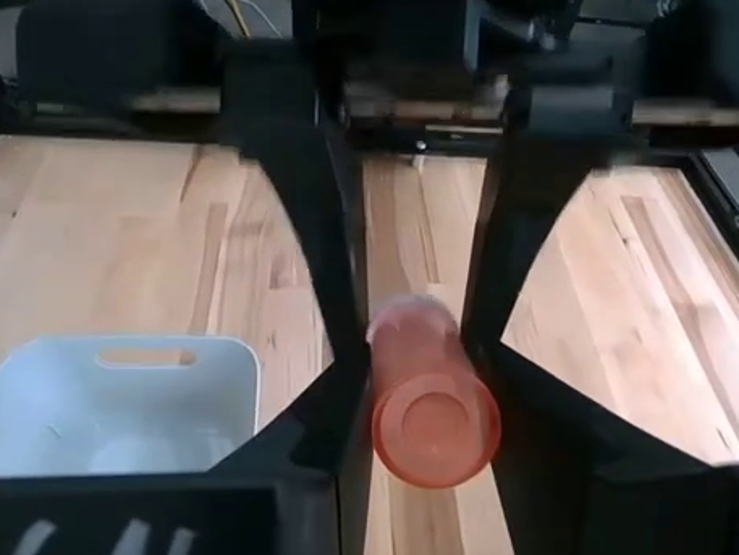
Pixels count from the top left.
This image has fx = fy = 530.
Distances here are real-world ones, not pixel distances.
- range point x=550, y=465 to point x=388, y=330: 4.9 cm
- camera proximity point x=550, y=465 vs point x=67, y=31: point x=550, y=465
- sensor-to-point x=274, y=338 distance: 40.0 cm
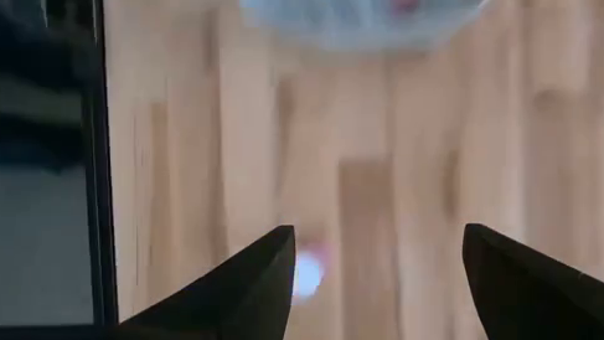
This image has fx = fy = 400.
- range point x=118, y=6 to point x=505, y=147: 32.5 cm
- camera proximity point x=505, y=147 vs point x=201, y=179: point x=505, y=147
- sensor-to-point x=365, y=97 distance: 29.8 cm
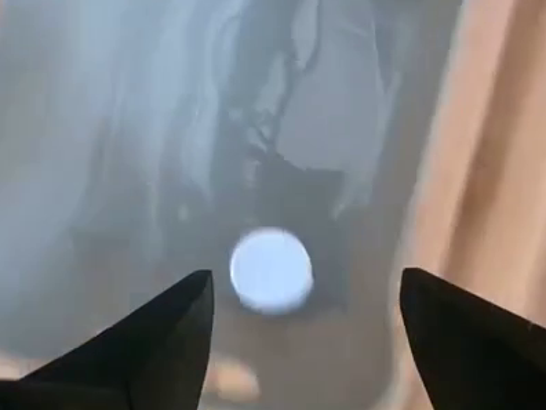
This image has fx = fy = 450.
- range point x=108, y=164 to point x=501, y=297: 19.4 cm
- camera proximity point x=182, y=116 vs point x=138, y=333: point x=138, y=333
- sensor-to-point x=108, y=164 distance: 20.8 cm
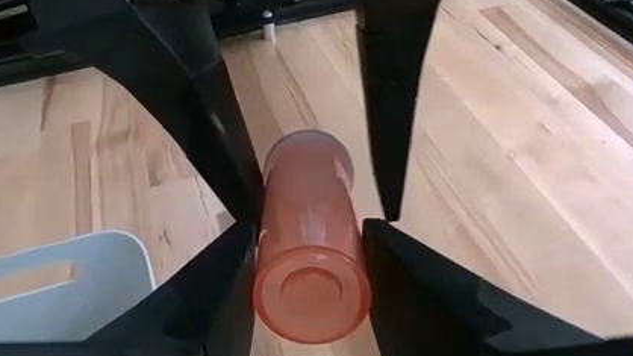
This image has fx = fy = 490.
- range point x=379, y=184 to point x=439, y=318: 8.3 cm
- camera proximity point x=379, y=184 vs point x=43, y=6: point x=43, y=6
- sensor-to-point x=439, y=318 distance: 7.0 cm
